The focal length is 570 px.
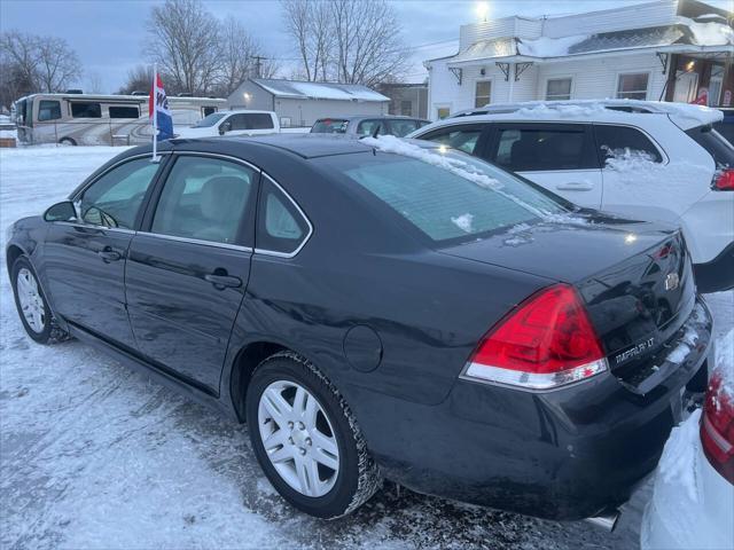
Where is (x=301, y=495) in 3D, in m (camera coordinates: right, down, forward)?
(-0.28, 0.94, 2.45)

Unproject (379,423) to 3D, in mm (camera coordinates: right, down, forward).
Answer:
(44, 540, 2078)

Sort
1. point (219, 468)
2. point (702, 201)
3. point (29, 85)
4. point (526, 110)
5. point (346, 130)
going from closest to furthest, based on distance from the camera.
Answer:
point (219, 468)
point (702, 201)
point (526, 110)
point (346, 130)
point (29, 85)

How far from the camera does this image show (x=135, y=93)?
28.5 meters

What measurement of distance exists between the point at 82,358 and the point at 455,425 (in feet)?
10.5

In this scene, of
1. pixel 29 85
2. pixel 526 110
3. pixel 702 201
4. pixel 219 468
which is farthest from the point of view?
pixel 29 85

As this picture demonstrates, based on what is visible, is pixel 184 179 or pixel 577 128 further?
pixel 577 128

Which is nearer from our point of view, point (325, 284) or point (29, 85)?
point (325, 284)

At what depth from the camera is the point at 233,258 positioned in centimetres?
256

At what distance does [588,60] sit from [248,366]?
19627 millimetres

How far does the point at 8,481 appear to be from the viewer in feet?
8.93

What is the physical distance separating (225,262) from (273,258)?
0.30 m

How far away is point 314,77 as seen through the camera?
2168 inches

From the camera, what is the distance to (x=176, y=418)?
10.7 feet

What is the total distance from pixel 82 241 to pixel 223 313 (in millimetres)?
1512

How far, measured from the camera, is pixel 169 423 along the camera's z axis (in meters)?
3.20

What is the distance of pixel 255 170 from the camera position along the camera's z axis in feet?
8.72

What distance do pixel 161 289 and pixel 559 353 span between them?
2.00 metres

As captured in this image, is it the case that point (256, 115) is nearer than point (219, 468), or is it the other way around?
point (219, 468)

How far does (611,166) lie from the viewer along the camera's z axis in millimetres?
4629

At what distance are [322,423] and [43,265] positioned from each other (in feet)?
8.74

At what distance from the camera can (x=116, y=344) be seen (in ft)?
11.3

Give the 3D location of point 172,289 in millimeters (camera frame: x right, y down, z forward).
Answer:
(-964, 71, 2836)
